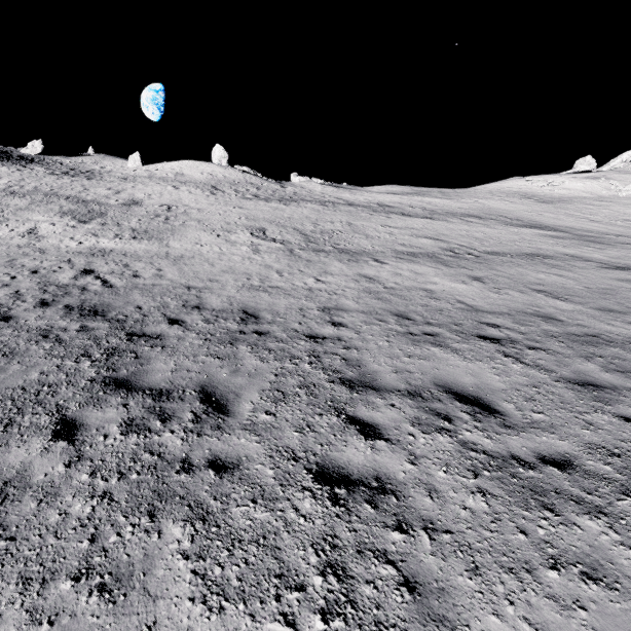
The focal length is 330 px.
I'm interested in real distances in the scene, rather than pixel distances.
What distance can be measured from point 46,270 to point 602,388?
17.0m

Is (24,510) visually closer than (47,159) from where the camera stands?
Yes

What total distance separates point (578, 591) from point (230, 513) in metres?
3.12

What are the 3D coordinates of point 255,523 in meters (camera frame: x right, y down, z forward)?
(-0.60, 2.05, 3.27)

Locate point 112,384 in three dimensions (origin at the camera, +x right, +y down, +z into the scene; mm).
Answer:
(-3418, 1162, 5503)

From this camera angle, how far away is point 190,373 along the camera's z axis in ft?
19.5

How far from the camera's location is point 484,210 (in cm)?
3553

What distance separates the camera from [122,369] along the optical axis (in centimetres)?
599

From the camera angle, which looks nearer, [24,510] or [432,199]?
[24,510]

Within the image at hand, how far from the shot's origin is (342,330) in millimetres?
8140

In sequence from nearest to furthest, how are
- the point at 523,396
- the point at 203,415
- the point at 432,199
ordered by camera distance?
the point at 203,415 → the point at 523,396 → the point at 432,199

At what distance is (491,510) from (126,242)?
19284 mm

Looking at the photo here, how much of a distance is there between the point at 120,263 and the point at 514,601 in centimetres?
1554

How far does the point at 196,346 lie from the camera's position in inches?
276

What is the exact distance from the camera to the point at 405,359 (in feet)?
22.2

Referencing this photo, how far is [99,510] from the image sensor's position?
132 inches

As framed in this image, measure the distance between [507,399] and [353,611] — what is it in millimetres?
4149

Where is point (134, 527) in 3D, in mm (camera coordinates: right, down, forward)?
(-1756, 2049, 3185)

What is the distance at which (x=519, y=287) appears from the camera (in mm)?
12338

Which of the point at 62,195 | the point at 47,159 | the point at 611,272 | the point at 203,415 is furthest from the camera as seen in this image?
the point at 47,159

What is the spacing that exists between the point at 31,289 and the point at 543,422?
1387 centimetres

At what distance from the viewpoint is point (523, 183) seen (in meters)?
55.1

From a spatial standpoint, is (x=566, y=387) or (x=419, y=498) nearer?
(x=419, y=498)
